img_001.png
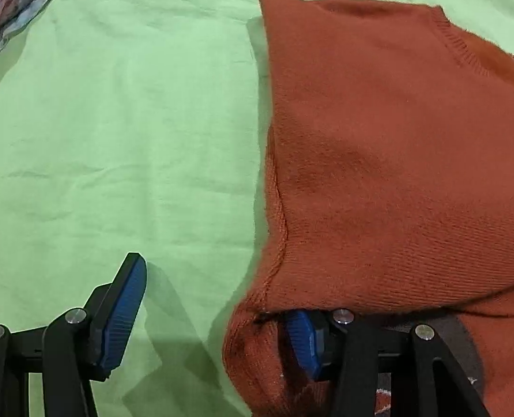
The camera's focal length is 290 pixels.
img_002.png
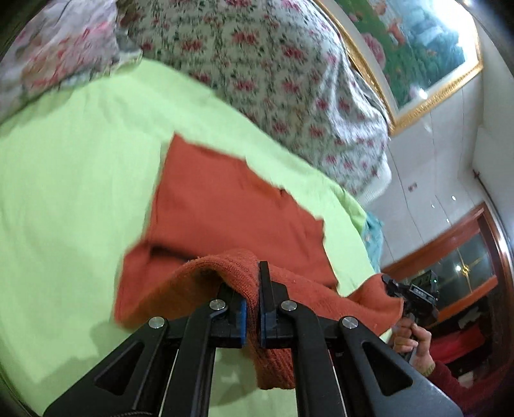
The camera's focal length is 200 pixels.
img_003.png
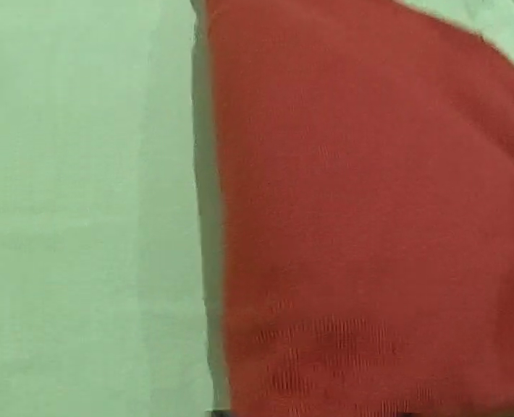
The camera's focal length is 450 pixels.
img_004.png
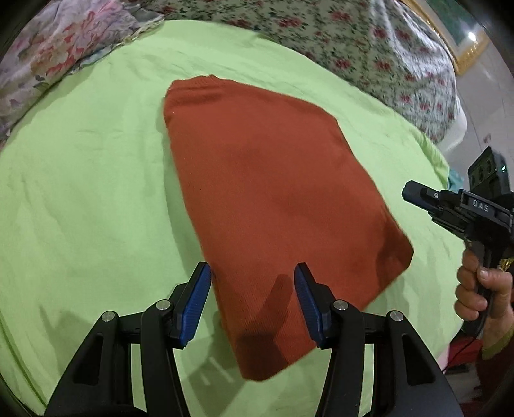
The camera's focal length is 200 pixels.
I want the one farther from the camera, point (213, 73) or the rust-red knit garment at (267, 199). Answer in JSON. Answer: {"answer": "point (213, 73)"}
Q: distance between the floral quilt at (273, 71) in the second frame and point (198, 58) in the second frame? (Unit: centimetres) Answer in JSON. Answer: {"answer_cm": 18.9}
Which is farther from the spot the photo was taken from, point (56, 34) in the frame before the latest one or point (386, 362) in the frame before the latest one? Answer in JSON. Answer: {"answer": "point (56, 34) in the frame before the latest one"}
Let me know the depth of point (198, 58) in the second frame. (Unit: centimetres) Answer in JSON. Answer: {"answer_cm": 35.3}
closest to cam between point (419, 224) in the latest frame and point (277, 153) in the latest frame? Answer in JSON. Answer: {"answer": "point (277, 153) in the latest frame"}
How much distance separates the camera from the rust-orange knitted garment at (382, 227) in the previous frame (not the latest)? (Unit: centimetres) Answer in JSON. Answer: {"answer_cm": 17.9}
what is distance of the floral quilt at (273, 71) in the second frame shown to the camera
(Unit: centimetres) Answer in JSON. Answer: {"answer_cm": 39.9}
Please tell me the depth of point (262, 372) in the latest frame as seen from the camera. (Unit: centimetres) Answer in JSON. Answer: {"answer_cm": 10.4}
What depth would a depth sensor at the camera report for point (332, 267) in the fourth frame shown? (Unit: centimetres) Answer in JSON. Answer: {"answer_cm": 16.1}
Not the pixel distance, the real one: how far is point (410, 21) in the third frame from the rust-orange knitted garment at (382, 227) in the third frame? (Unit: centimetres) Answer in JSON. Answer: {"answer_cm": 16.7}
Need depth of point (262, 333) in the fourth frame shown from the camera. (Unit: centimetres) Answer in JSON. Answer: {"answer_cm": 11.1}
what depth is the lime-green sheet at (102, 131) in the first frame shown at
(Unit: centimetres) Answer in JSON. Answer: {"answer_cm": 14.4}
